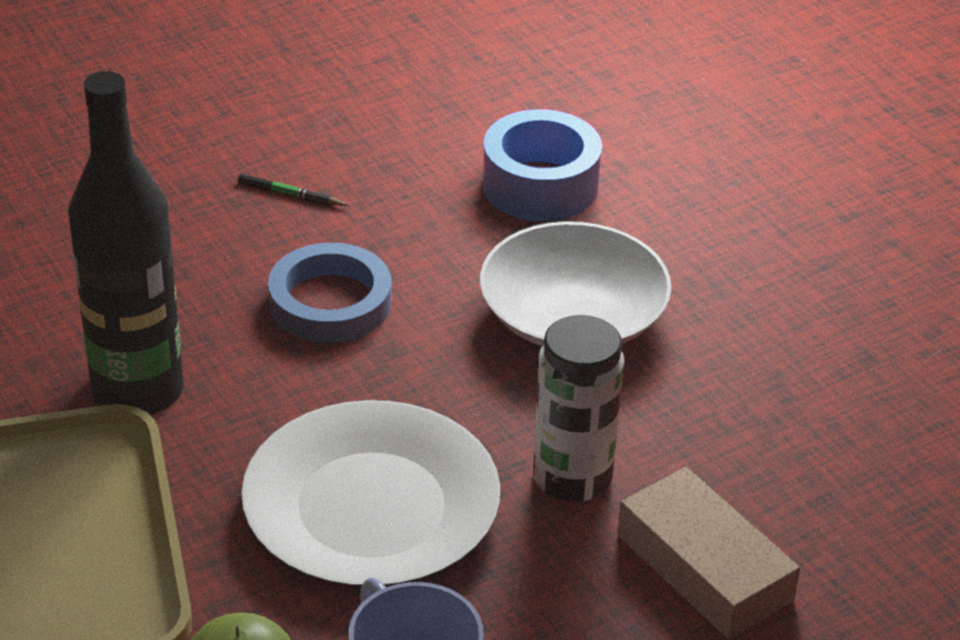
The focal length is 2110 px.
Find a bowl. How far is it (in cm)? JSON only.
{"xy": [574, 279], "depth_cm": 185.4}
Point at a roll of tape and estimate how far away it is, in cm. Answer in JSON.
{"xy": [538, 184], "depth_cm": 189.5}
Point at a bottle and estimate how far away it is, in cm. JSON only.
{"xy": [124, 263], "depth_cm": 160.9}
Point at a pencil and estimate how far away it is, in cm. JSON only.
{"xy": [289, 190], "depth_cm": 193.5}
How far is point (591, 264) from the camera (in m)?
1.858
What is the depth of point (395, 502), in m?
1.643
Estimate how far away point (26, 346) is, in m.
1.775
